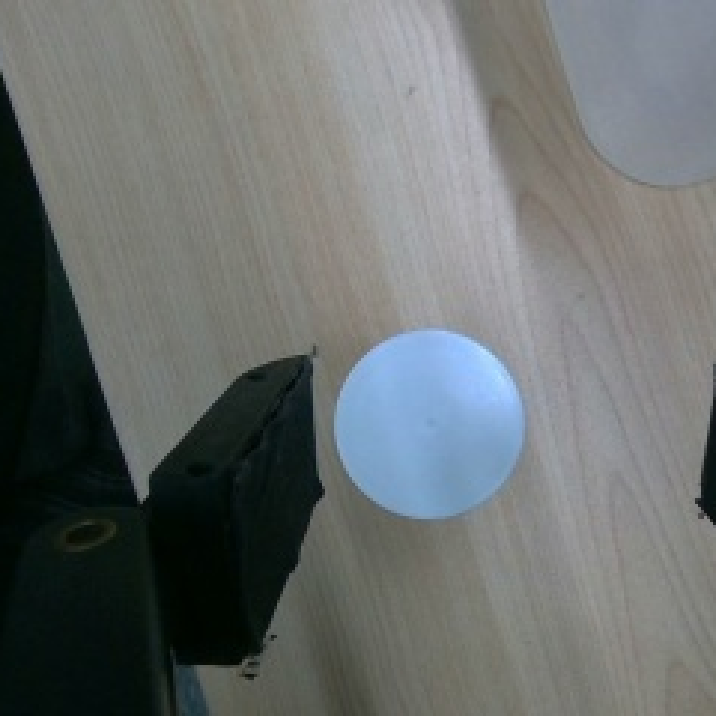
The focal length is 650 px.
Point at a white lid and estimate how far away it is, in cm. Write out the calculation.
Position in the image: (428, 419)
Opposite edges: (335, 425), (523, 425)
Apparent span = 523 - 335 = 188 px
Physical span ≈ 3.9 cm
Distance = focal length × physical span / apparent span = 650 × 3.9 / 188 = 13.5 cm
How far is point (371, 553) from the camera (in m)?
0.188
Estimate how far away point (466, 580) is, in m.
0.190
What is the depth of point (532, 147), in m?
0.192
